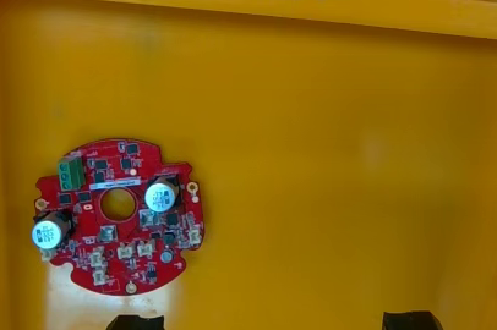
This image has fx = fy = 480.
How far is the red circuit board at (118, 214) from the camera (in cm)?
27.7
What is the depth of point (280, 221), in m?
0.29
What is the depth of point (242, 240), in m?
0.29
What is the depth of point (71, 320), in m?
0.30
